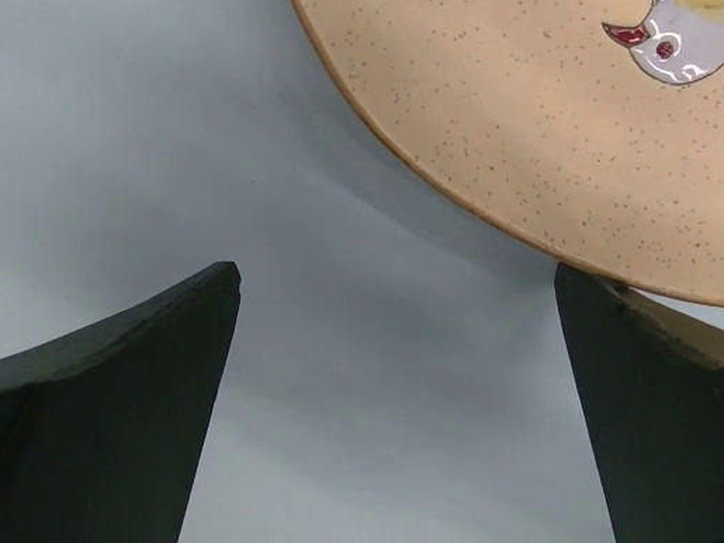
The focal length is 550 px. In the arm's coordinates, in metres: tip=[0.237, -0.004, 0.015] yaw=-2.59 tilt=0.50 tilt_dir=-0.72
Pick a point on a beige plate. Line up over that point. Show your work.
Beige plate: pixel (696, 192)
Spot straight below the gripper: (399, 262)
Error right in the picture: about 0.067 m
Error up in the picture: about 0.033 m
Picture right, in the arm's axes = (cos(yaw), sin(yaw)) = (cos(-2.59), sin(-2.59)) = (-0.852, -0.524)
Picture up, in the arm's axes = (-sin(yaw), cos(yaw)) = (0.524, -0.852)
Move = error right * picture right + error up * picture up = 0.067 * (-0.852, -0.524) + 0.033 * (0.524, -0.852) = (-0.040, -0.063) m
Target = tip + move = (0.237, -0.004) + (-0.040, -0.063) = (0.197, -0.067) m
Length of the move = sqrt((-0.040)^2 + (-0.063)^2) = 0.075 m
Lined up already (within 0.02 m)? 0.075 >= 0.02, so no
